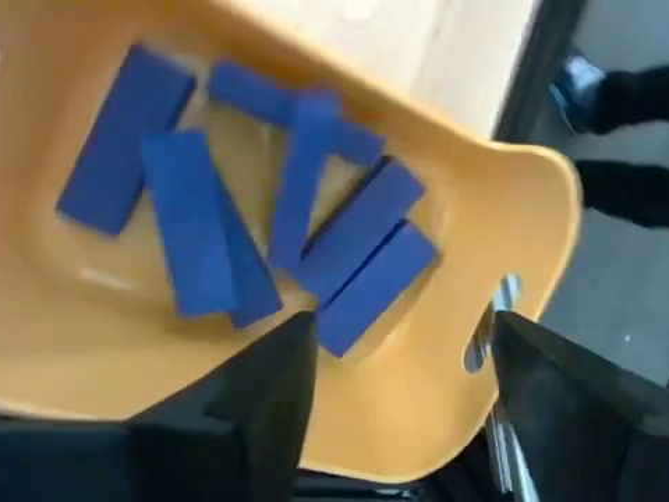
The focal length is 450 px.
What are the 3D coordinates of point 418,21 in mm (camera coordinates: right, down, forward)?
(41, -112, 217)

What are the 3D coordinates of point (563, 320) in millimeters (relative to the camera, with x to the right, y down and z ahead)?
(719, 217, 1359)

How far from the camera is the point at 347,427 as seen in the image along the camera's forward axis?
193 mm

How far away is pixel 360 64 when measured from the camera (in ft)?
0.711

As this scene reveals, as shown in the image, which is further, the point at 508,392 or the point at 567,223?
the point at 567,223

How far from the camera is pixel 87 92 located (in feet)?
0.628

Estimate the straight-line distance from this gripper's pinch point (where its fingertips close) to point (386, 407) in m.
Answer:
0.110

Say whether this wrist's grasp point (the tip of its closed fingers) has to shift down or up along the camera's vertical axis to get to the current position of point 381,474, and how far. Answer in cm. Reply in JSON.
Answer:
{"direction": "down", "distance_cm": 7.0}

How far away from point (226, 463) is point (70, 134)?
18.5 centimetres

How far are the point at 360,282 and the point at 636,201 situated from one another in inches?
29.97

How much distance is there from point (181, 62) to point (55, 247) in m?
0.095

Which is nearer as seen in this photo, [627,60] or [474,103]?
[474,103]

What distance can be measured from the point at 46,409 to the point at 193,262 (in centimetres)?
7.1

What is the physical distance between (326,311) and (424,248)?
2.31 inches

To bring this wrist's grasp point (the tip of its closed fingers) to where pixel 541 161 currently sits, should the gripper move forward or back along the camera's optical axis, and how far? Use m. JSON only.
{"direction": "forward", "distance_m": 0.055}

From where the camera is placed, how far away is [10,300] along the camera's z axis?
0.549 feet

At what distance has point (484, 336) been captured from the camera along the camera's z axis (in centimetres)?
19.9

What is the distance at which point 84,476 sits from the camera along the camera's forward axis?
36 mm

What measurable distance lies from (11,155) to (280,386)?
149mm

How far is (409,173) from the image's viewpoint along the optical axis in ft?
0.713

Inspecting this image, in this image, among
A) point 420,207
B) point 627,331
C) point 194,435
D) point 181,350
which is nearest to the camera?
point 194,435

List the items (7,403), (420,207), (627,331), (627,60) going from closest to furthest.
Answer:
1. (7,403)
2. (420,207)
3. (627,60)
4. (627,331)

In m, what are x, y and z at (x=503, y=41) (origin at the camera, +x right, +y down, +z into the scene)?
(0.088, -0.109, 0.229)

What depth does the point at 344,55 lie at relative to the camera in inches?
8.42

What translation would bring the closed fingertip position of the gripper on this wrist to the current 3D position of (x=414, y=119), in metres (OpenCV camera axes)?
(0.015, -0.074, 0.076)

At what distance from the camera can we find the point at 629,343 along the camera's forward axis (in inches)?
57.37
